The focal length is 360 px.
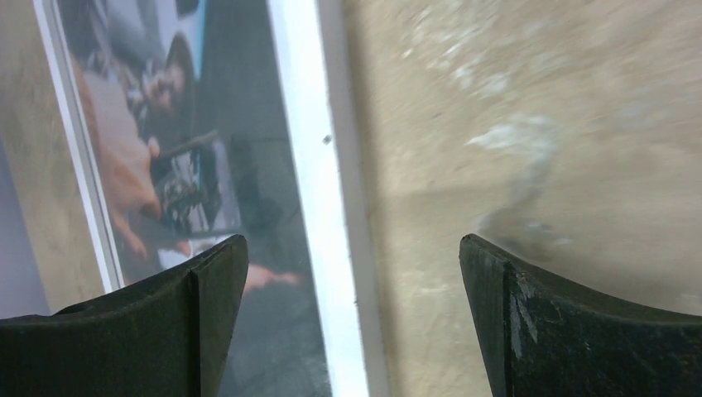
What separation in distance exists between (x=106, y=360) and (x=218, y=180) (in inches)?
7.88

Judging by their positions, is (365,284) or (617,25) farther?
(365,284)

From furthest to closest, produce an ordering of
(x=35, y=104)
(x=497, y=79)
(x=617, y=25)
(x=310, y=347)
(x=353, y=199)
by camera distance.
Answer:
(x=35, y=104), (x=310, y=347), (x=353, y=199), (x=497, y=79), (x=617, y=25)

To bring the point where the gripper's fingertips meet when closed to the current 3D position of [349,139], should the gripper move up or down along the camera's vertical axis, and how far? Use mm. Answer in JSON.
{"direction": "up", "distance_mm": 48}

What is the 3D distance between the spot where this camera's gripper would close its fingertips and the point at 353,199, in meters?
0.041

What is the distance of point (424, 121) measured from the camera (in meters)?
0.162

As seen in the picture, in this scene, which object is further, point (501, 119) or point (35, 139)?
point (35, 139)

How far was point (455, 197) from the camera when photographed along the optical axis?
0.527 feet

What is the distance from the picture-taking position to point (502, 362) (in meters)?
0.108

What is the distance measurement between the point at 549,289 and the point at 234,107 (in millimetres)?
207

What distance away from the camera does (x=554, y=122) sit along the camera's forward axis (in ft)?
0.437

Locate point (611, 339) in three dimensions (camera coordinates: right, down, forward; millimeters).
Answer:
(44, 23, 61)

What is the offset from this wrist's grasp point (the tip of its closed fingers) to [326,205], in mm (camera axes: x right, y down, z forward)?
(-15, -15, 42)

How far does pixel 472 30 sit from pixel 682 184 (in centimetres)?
9.2

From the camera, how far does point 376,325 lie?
199 millimetres

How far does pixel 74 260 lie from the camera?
47.3cm

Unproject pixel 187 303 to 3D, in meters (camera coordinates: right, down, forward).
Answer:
(-0.046, 0.027, 0.096)

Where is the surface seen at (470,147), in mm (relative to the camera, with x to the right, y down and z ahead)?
(48, -24, 153)

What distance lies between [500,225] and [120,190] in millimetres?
349

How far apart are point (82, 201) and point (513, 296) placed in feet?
1.612

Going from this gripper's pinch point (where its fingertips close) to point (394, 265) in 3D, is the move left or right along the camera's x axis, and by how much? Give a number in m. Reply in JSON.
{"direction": "right", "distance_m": 0.021}

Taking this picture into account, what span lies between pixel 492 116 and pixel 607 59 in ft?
0.135

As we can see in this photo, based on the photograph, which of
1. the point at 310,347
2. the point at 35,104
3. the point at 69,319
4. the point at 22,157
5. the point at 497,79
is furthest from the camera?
the point at 22,157

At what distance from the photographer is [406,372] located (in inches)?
7.70

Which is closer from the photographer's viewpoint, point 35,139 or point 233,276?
point 233,276

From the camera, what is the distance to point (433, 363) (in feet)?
0.605

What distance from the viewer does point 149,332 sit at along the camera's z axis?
0.079m
